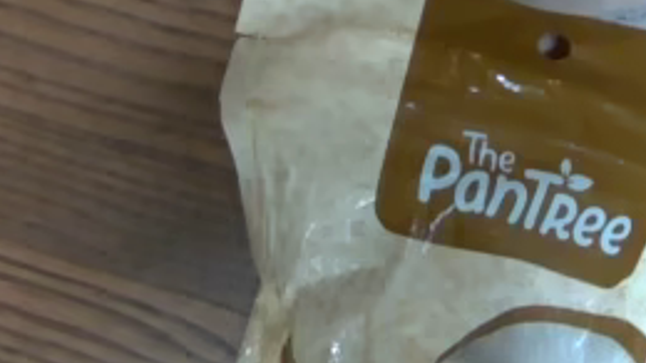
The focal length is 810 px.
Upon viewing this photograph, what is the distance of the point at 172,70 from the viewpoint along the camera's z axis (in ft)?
0.740

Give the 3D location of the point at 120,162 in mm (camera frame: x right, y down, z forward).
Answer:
(-58, -6, 234)

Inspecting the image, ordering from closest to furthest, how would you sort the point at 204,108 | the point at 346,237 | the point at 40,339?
the point at 346,237, the point at 204,108, the point at 40,339

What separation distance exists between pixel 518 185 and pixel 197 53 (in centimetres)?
9.6

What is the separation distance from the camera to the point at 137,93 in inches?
9.00

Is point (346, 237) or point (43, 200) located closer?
point (346, 237)

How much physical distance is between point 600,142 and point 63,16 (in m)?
0.149

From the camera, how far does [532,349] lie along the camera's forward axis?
7.80 inches

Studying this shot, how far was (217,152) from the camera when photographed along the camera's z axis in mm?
228

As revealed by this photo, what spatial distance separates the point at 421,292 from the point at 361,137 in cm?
3.7

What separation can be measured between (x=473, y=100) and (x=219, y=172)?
0.261 ft

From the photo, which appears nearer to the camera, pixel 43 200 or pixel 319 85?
pixel 319 85

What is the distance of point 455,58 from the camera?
0.613ft

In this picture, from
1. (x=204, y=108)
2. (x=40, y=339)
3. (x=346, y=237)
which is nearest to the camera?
(x=346, y=237)

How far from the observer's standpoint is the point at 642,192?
18.6cm

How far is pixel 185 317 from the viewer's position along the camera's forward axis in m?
0.240

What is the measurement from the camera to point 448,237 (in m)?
0.182

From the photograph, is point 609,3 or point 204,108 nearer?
point 609,3

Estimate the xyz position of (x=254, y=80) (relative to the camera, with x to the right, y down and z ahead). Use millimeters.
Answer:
(-16, -24, 194)

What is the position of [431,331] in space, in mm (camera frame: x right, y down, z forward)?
(25, 34, 186)

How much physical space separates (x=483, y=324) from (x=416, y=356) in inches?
0.71

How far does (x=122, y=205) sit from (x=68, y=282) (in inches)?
1.18

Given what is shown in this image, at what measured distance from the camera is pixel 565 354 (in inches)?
7.86
